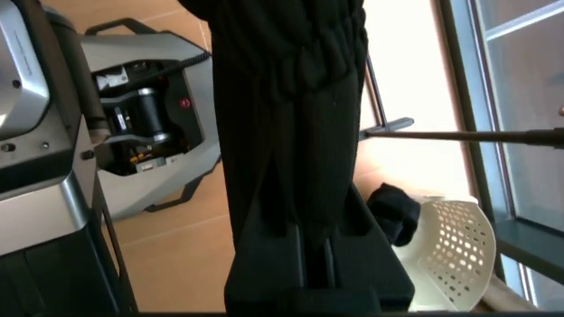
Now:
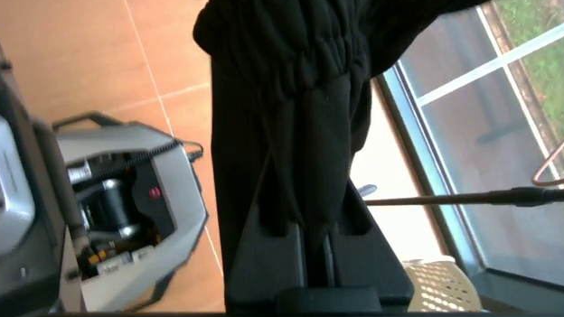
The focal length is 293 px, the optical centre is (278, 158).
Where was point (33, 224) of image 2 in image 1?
[49, 105]
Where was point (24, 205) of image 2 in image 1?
[39, 87]
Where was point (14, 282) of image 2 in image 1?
[38, 152]
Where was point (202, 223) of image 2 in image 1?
hidden
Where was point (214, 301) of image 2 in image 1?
hidden
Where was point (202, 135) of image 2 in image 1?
hidden
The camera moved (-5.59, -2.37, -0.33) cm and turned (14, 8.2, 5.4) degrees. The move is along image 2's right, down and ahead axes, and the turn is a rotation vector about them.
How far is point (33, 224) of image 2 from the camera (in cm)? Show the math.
Same point in image 1: (49, 105)
Lens distortion: small
Corrected for the turn = (49, 105) rotated by (-14, -8.2, -5.4) degrees = (-27, 202)
Parallax in x = -27 - 33 = -60 px
Pixels from centre = -27 - 278 = -305 px
Depth = (focal length * move right - pixels from centre * move ahead) / parallax = (293 * (-5.59) - (-305) * (-0.33)) / (-60) = (-1637.87 - 100.65) / (-60) = -1738.52 / (-60) = 29.0 cm
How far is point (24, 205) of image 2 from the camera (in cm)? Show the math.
Same point in image 1: (39, 87)
Lens distortion: small
Corrected for the turn = (39, 87) rotated by (-14, -8.2, -5.4) degrees = (-37, 183)
Parallax in x = -37 - 24 = -61 px
Pixels from centre = -37 - 278 = -315 px
Depth = (focal length * move right - pixels from centre * move ahead) / parallax = (293 * (-5.59) - (-315) * (-0.33)) / (-61) = (-1637.87 - 103.95) / (-61) = -1741.82 / (-61) = 28.6 cm
